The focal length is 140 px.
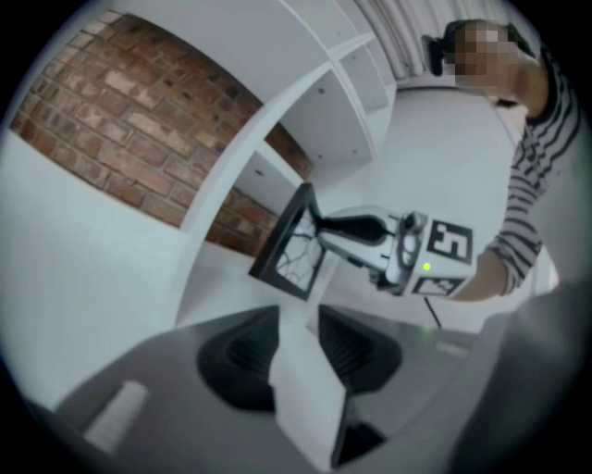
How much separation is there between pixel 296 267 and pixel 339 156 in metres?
0.397

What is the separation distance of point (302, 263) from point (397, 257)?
0.121m

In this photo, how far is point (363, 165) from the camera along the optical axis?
35.9cm

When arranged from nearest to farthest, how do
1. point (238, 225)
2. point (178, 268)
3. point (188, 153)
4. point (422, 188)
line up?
point (178, 268)
point (188, 153)
point (238, 225)
point (422, 188)

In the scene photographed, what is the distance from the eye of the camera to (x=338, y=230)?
0.727ft

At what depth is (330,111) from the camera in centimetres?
26.0

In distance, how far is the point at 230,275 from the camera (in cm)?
34.9

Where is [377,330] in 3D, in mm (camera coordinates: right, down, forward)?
(34, 41, 49)

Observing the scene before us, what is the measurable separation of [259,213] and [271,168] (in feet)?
1.176

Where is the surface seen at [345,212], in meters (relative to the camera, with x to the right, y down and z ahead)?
(0.071, -0.036, 0.204)

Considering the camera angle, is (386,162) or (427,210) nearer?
(427,210)

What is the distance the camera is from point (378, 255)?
6.29 inches

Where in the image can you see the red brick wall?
(112, 130)

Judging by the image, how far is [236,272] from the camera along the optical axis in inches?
14.60

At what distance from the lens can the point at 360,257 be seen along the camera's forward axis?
16.6 cm

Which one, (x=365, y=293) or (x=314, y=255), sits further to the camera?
(x=365, y=293)

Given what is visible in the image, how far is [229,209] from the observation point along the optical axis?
1.388ft

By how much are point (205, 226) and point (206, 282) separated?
21.7 cm
